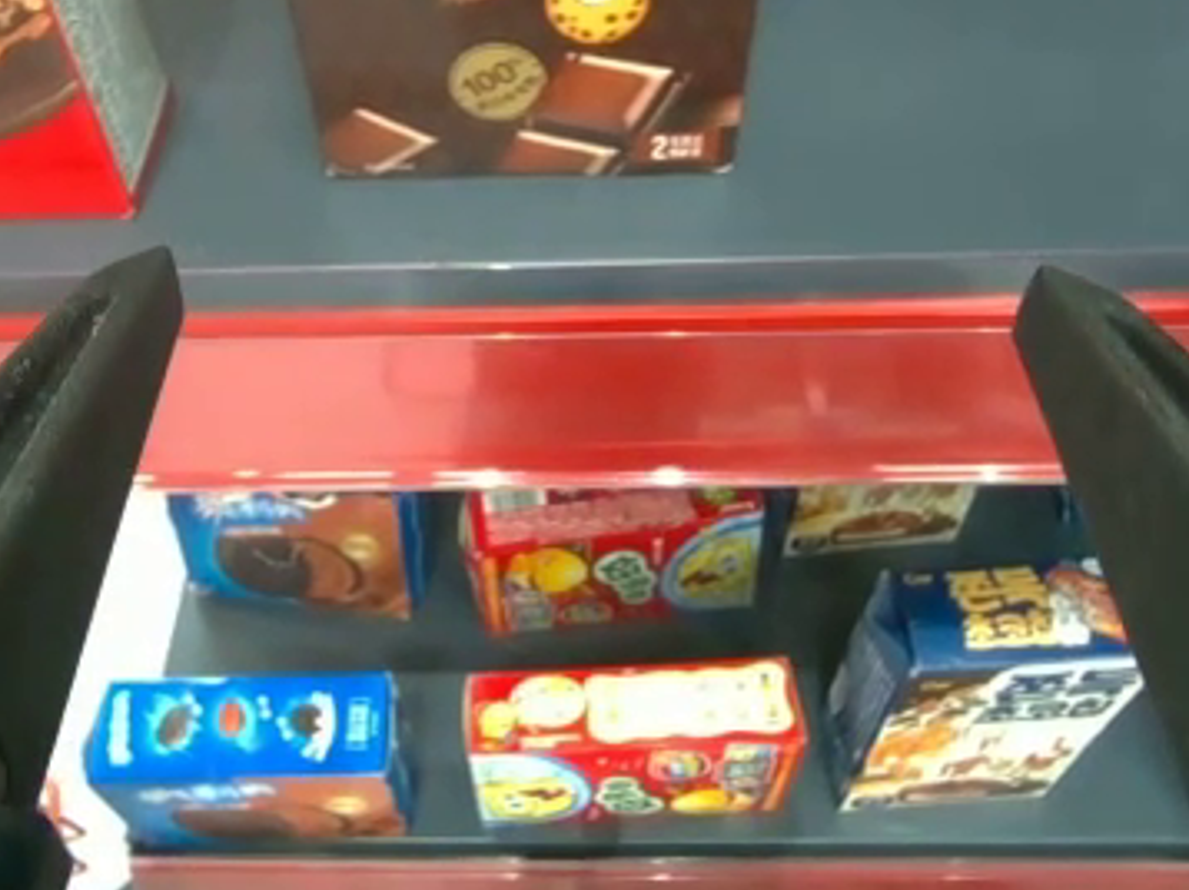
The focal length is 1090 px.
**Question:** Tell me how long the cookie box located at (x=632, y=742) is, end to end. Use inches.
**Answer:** 5.9 in or so.

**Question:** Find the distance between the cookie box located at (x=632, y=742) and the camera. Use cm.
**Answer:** It's 48.1 cm away.

